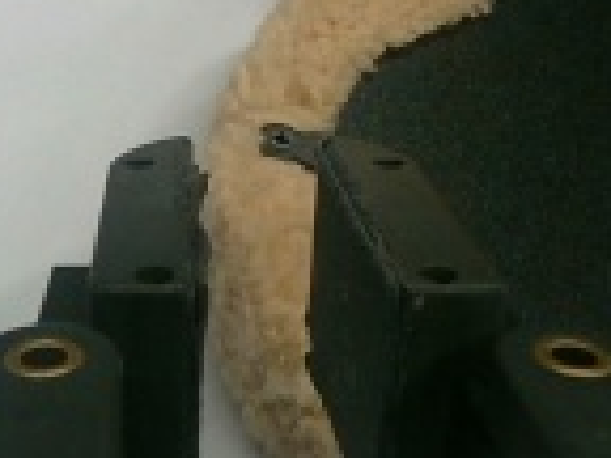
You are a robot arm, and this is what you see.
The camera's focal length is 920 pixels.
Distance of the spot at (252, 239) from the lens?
5.3 in
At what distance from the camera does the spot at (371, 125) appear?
6.4 in
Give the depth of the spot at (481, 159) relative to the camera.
6.5 in
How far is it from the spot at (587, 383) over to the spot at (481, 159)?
3.6 in
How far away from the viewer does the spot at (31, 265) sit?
6.1 in
